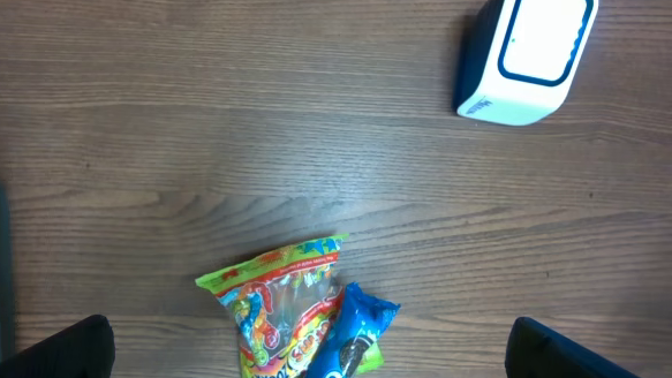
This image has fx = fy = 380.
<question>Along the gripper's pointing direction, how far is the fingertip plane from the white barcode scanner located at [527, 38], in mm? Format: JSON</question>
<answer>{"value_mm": 303}</answer>
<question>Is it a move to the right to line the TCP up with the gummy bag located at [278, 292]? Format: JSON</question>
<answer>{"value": false}</answer>
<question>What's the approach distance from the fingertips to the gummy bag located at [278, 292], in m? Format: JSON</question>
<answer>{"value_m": 0.191}</answer>
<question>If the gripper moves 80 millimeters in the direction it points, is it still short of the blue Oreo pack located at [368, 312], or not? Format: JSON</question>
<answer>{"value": true}</answer>
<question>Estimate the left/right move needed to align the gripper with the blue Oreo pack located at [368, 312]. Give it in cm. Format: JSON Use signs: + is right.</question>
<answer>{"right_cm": 5.8}</answer>
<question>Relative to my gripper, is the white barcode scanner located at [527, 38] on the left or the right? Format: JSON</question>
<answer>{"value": "right"}</answer>
